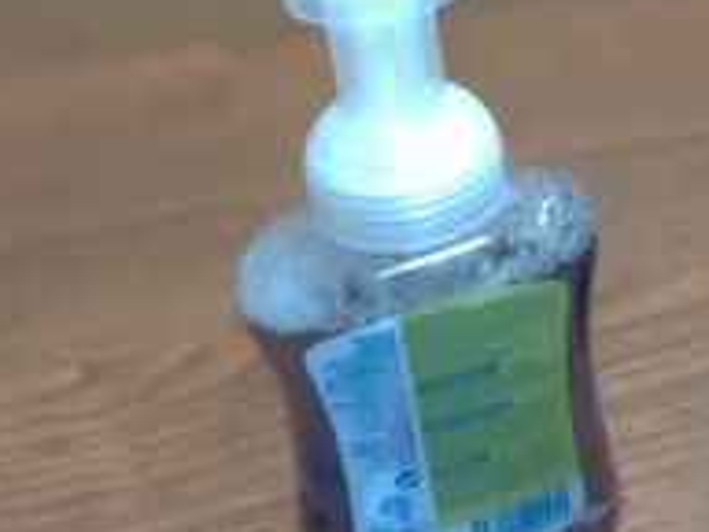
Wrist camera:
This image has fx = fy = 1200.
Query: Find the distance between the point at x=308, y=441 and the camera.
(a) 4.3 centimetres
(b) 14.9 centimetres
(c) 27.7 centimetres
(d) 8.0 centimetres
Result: (c) 27.7 centimetres
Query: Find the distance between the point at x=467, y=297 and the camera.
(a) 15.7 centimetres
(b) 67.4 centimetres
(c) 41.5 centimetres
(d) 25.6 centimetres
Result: (d) 25.6 centimetres
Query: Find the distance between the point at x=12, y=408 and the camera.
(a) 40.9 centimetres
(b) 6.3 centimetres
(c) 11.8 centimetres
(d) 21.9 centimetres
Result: (a) 40.9 centimetres
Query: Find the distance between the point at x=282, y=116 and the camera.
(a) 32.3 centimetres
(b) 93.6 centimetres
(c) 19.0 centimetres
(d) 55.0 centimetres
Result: (d) 55.0 centimetres
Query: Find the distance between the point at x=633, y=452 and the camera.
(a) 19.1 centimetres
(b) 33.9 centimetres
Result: (b) 33.9 centimetres
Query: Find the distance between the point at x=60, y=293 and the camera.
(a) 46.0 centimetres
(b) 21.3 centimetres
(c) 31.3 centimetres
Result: (a) 46.0 centimetres
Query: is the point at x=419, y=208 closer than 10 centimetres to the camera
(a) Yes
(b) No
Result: (b) No
